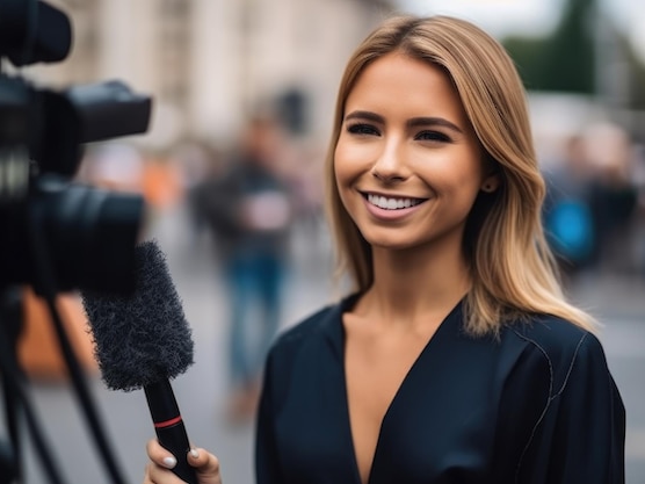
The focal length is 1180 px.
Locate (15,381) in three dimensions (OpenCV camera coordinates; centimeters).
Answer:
(-33, 15, 126)

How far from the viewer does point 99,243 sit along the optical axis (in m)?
1.34

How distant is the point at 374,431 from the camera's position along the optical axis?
6.96 ft

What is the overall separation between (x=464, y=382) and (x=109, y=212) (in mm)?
896

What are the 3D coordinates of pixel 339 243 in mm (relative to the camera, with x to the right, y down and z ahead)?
(35, 2, 2480)

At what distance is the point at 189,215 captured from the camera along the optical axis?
68.9 feet

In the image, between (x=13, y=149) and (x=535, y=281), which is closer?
(x=13, y=149)

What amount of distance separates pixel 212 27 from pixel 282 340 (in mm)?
51133

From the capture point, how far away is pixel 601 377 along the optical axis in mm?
1979

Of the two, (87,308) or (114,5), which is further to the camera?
(114,5)

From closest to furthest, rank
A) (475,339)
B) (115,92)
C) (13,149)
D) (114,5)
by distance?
(13,149), (115,92), (475,339), (114,5)

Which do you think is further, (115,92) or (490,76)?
(490,76)

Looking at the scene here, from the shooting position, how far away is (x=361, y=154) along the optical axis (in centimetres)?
215

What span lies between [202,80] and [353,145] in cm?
5119

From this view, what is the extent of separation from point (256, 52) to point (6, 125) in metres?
54.2

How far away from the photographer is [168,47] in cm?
5261

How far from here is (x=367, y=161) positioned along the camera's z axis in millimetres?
2134

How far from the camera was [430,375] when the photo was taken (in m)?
2.09

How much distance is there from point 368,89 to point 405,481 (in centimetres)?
70

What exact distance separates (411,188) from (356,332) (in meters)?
0.36

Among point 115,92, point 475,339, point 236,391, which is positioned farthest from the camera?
point 236,391

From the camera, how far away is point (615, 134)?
14.2m

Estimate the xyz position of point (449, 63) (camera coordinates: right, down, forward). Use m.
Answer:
(0.22, -0.31, 2.07)
